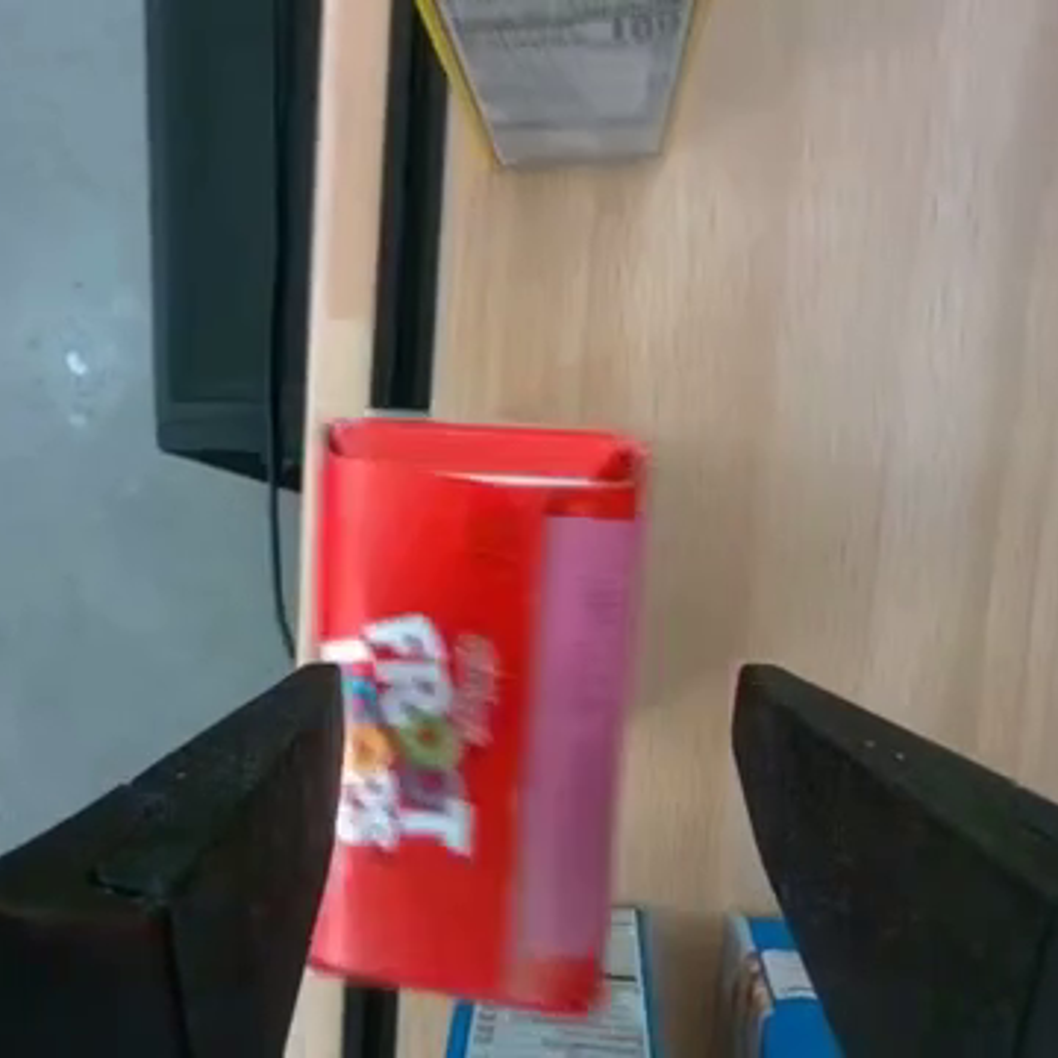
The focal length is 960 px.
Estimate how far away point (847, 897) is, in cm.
8.2
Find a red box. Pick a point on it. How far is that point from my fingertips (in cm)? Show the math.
Where the fingertips would meet: at (543, 705), depth ≈ 11.0 cm
Red box: at (483, 515), depth ≈ 10.7 cm
Forward = object depth - fingertip depth = 10.7 - 11.0 = -0.3 cm
Right of the fingertips ≈ -0.7 cm
Down from the fingertips ≈ -2.2 cm
Total distance = sqrt(forward^2 + right^2 + down^2) = sqrt((-0.3)^2 + (-0.7)^2 + (-2.2)^2) = 2.3 cm
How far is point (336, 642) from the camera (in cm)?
11.4
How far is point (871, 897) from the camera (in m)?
0.078
